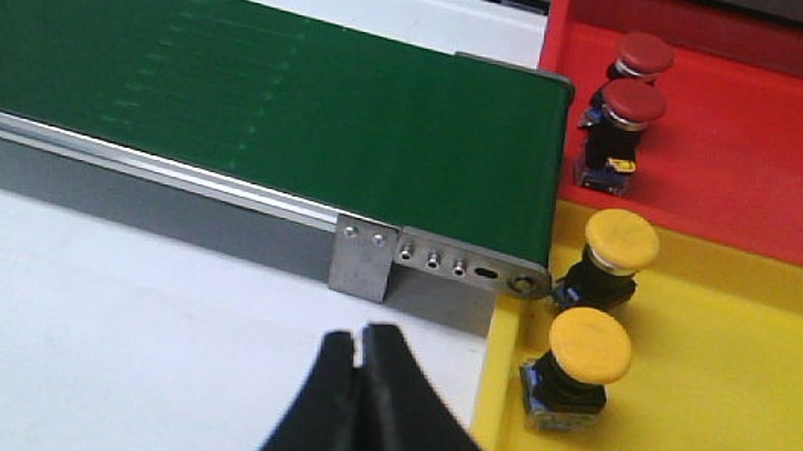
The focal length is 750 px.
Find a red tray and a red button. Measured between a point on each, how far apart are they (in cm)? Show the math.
Red tray: pixel (744, 165), depth: about 54.1 cm
Red button: pixel (631, 99), depth: about 46.0 cm
Difference in the image plane: about 11.6 cm
Depth difference = 54.1 - 46.0 = 8.1 cm
Straight-line distance = sqrt(difference in the image plane^2 + depth difference^2) = sqrt(11.6^2 + 8.1^2) = 14.1 cm
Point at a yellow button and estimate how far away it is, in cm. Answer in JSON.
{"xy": [587, 340], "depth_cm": 34.5}
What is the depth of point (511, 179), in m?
0.415
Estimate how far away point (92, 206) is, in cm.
46.0
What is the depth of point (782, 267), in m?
0.445
